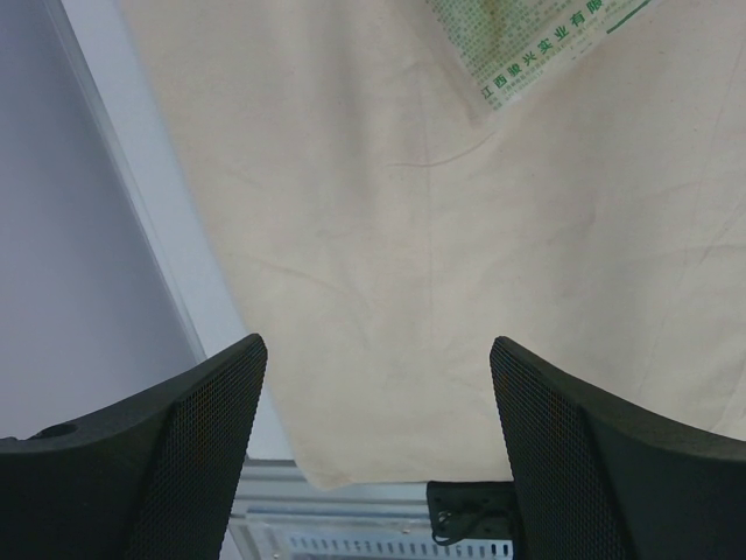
Operator: Can you tell me which way the gripper should slide sideways to avoid the packet near (525,48)?
Robot: left
Operator: In the photo, is the cloth near (385,233) right or left of the packet near (525,48)?
Robot: left
Operator: To bring the cloth near (385,233) over to the packet near (525,48), does the robot need to move it down or up in the image?
Robot: up
Operator: Would a 9 in advance of the gripper leave its fingertips short of the spot where they're even with the cloth near (385,233)? (Y/N)
Robot: N
